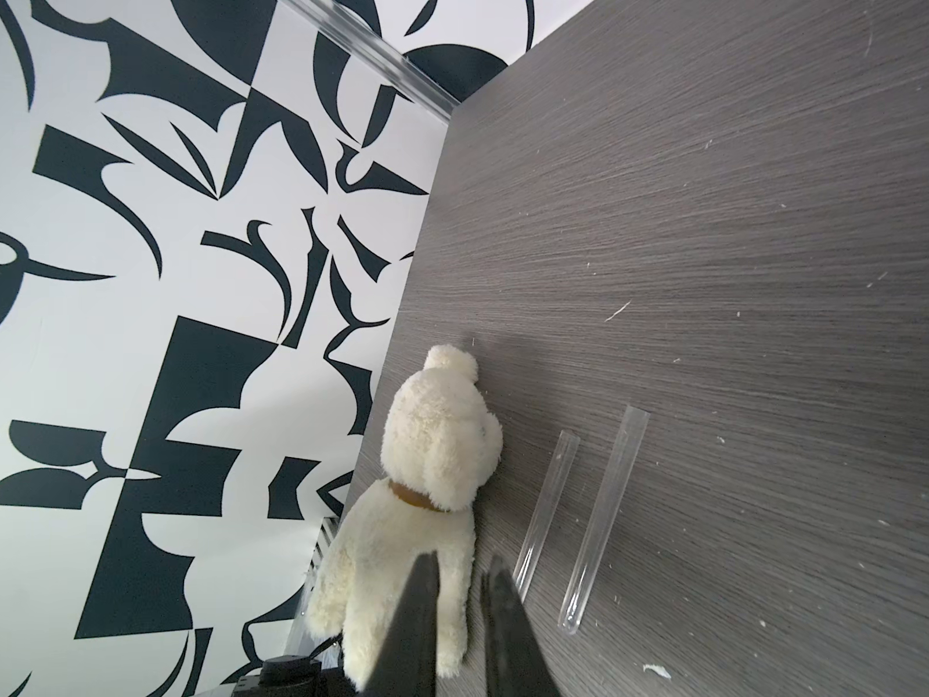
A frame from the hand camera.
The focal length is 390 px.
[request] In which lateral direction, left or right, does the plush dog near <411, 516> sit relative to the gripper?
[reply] Pretty sure it's left.
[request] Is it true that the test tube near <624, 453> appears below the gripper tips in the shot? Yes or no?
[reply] No.
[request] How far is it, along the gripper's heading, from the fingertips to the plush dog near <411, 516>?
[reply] About 16.5 centimetres.
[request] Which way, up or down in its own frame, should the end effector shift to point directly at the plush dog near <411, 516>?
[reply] Move the gripper down.
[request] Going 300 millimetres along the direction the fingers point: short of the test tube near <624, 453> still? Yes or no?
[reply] No
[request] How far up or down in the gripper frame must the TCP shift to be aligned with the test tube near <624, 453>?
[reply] Go 9.0 centimetres down.
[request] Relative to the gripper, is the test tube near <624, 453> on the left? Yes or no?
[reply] No
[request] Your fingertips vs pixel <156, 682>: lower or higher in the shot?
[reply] The fingertips are higher in the shot.
